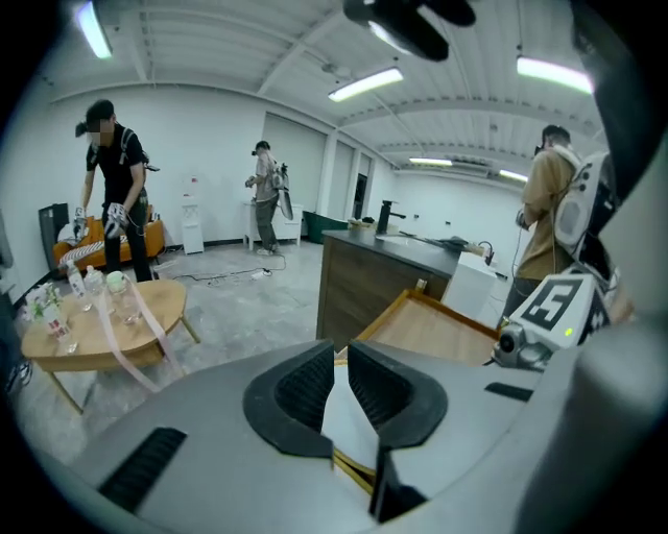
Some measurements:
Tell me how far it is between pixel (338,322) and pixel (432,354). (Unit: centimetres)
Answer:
Close to 49.1 centimetres.
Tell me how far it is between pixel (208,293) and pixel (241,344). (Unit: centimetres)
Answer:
Close to 72.8 centimetres.
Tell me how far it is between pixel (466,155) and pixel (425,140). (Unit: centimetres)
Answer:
Close to 100.7 centimetres.
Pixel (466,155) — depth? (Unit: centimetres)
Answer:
255.5 centimetres, roughly.
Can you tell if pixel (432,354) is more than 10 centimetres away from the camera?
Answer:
Yes.
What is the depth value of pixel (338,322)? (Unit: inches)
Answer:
The depth is 26.6 inches.
